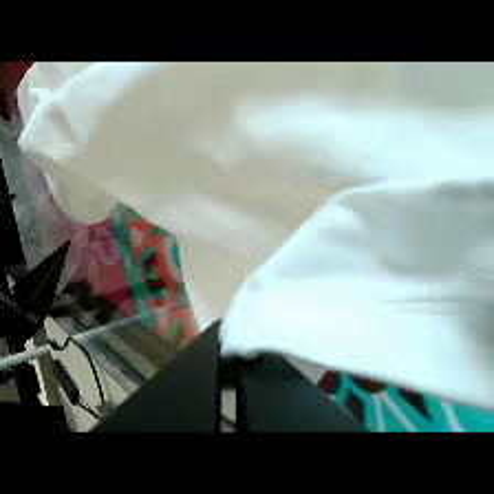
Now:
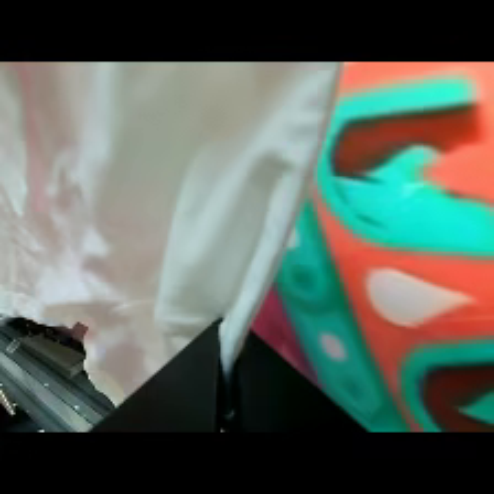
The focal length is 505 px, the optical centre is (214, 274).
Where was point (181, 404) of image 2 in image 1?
on the gripper
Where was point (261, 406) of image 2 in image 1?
on the gripper
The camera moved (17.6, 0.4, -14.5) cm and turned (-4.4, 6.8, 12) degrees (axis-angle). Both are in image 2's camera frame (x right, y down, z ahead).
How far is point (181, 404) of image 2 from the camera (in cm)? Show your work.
In image 1: it moves with the camera, so can't triangulate
Depth by eye: about 10.8 cm
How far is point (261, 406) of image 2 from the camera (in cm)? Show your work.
In image 1: it moves with the camera, so can't triangulate
Depth by eye: about 10.9 cm
